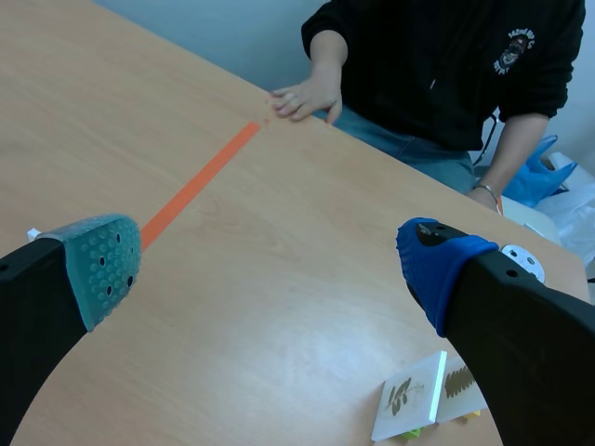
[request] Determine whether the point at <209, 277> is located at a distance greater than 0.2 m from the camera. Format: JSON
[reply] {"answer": true}
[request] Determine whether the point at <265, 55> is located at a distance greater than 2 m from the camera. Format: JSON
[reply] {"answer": false}
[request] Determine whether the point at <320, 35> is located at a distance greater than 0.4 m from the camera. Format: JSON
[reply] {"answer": true}
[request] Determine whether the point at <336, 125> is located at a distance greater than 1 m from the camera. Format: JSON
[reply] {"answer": false}
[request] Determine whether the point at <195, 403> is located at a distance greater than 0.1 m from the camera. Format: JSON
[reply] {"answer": true}
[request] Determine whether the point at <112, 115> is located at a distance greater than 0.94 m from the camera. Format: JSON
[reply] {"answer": false}
